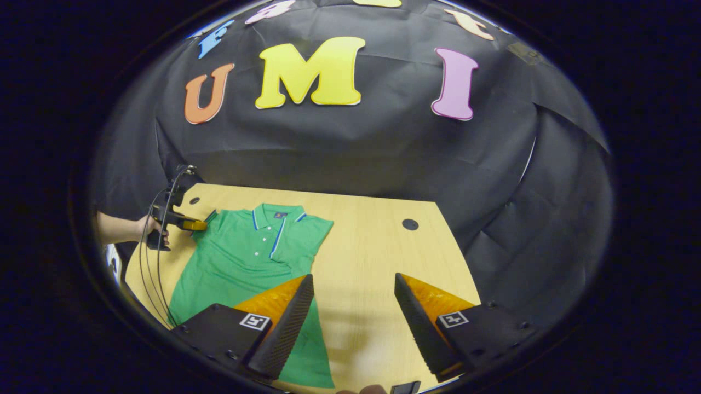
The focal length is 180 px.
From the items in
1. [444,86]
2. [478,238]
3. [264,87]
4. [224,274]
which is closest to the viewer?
[224,274]

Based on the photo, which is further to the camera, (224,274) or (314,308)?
(224,274)

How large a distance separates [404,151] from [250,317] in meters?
0.58

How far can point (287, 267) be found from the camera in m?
0.37

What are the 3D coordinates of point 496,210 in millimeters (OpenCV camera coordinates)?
(670, 50, 603)

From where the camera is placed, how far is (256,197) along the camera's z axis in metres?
0.61

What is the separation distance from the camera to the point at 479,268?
67.2 centimetres

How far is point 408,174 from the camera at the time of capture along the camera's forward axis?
591mm

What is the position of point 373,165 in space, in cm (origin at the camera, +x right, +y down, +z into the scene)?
(7.4, -13.7, 57.9)

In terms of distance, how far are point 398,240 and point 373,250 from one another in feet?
0.29

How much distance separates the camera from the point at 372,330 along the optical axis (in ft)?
0.82

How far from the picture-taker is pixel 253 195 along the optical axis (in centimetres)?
62.0

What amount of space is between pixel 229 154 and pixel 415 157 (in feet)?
2.31

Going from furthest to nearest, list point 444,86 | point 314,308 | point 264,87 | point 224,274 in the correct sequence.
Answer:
point 264,87 > point 444,86 > point 224,274 > point 314,308

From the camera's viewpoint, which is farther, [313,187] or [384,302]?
[313,187]

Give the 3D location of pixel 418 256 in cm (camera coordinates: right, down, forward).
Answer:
(17.9, 16.9, 42.6)

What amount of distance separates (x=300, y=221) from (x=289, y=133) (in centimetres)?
32.6

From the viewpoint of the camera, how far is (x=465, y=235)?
72.2 cm

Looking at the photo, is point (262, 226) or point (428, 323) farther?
point (262, 226)

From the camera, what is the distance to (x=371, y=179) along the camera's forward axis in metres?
0.61

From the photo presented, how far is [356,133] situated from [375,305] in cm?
52.7

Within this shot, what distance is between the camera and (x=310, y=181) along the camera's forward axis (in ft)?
2.08

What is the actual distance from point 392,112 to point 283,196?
1.654ft
